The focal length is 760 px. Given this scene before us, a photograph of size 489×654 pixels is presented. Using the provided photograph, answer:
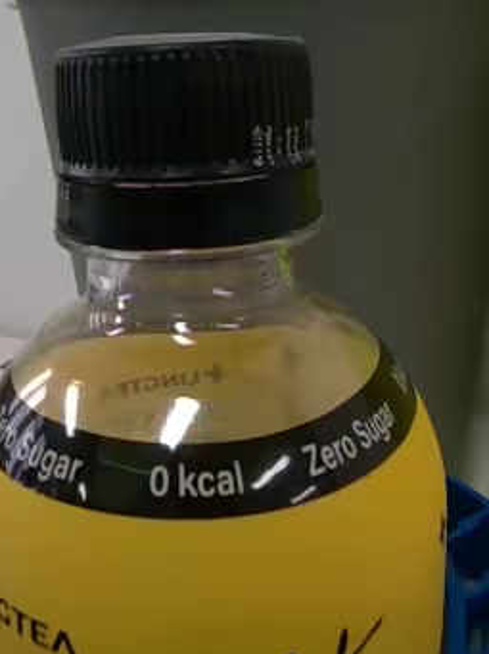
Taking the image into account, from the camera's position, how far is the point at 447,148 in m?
0.24

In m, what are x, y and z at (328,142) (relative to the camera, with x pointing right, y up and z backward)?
(0.025, 0.054, -0.218)

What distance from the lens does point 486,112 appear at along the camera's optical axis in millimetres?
245

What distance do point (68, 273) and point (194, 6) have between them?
1.185 ft

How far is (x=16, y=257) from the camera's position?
551mm

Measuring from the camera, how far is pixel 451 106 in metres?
0.23

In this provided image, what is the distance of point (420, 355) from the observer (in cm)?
27.0

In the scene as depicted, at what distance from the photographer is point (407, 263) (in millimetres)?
248

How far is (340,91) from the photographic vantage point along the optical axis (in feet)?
0.69

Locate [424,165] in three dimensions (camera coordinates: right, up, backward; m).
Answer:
(0.057, 0.051, -0.234)

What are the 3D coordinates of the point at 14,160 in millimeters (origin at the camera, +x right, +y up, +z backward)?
(-162, 118, -515)

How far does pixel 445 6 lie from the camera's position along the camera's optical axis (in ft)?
0.69

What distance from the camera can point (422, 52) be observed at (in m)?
0.21
